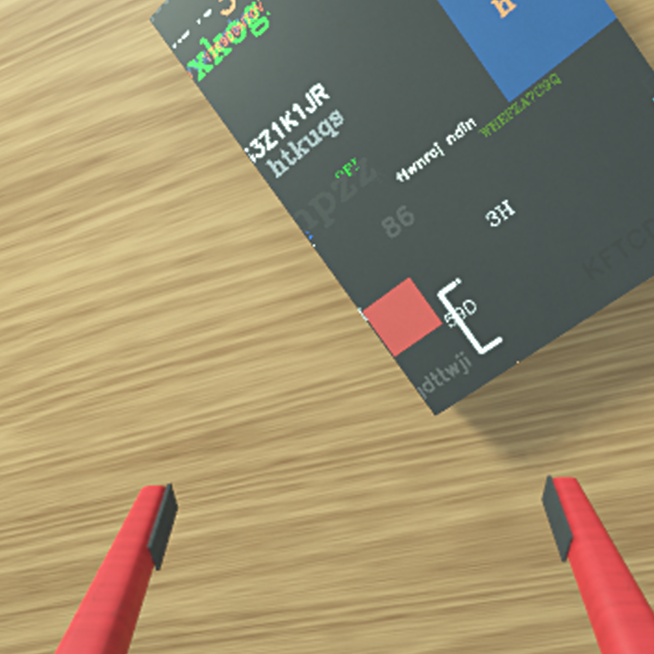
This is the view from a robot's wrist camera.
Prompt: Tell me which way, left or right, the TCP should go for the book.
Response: right

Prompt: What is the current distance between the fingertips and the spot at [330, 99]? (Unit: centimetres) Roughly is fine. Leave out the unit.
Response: 15

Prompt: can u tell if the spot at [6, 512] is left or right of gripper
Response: left

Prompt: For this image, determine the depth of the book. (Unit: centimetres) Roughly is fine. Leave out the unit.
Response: 22

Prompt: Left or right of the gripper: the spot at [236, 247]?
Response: left

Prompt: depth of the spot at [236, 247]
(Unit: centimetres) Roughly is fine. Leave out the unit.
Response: 27

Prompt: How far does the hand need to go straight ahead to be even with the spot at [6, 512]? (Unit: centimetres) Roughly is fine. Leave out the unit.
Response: 12

